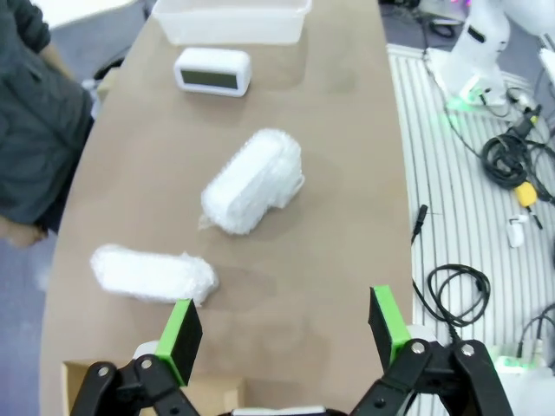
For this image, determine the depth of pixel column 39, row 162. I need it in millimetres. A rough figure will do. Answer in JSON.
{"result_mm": 529}
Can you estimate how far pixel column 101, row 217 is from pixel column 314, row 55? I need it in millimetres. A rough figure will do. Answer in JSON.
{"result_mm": 517}
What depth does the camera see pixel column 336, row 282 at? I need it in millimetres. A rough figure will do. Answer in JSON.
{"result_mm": 443}
